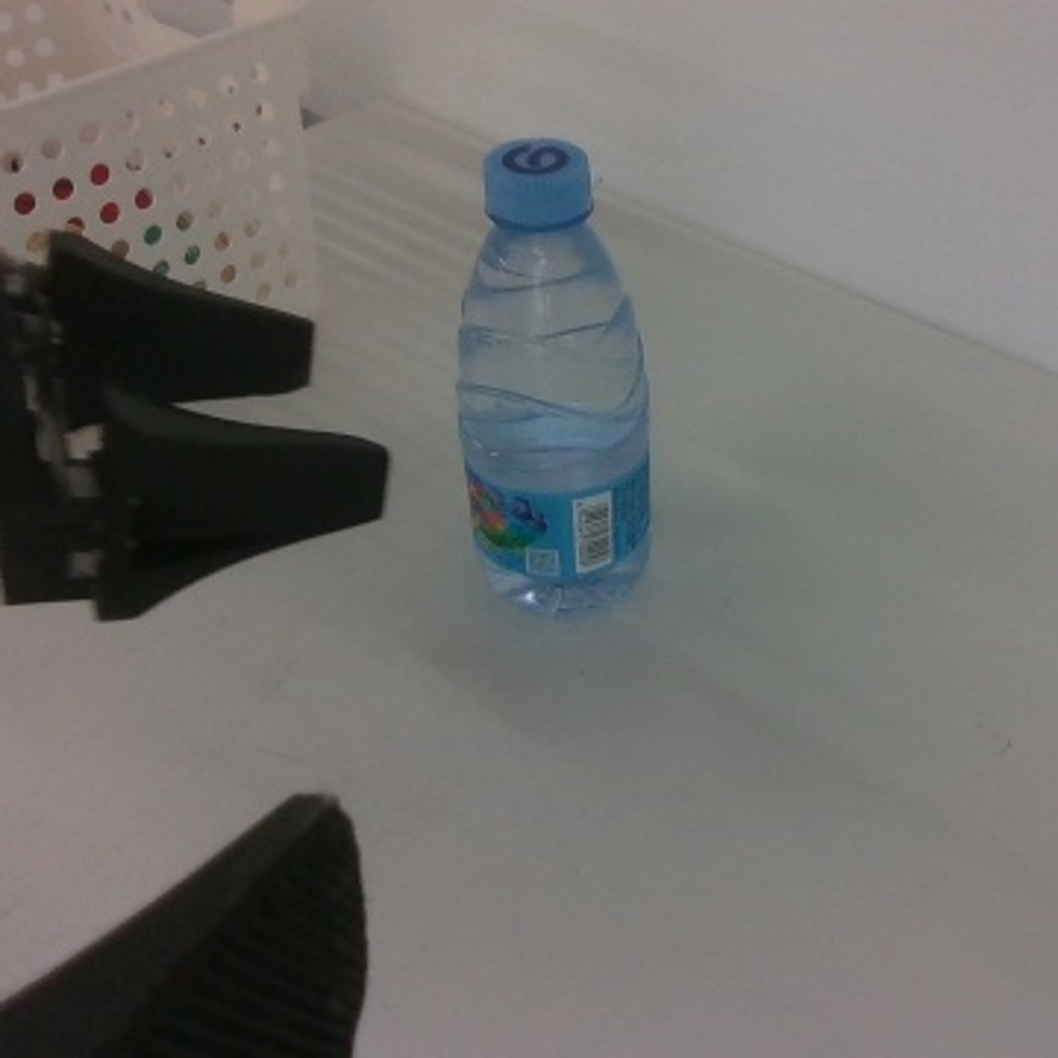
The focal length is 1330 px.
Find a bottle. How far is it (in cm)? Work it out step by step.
Location: (553, 371)
Edge pixels: (459, 376), (645, 376)
Size in pixels = 645 - 459 = 186 px
True size ≈ 6.0 cm
Distance = focal length × true size / size in pixels = 1330 × 6.0 / 186 = 42.9 cm
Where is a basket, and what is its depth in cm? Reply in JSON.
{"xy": [127, 116], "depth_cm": 50.6}
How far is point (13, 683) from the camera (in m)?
0.46
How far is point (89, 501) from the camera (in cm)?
29.4
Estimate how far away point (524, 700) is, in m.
0.46
